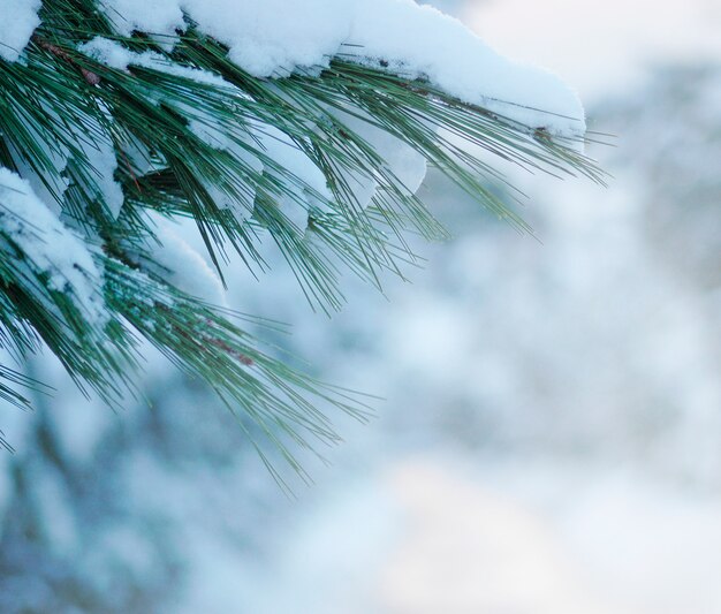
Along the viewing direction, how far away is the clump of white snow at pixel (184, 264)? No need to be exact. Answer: about 63 cm
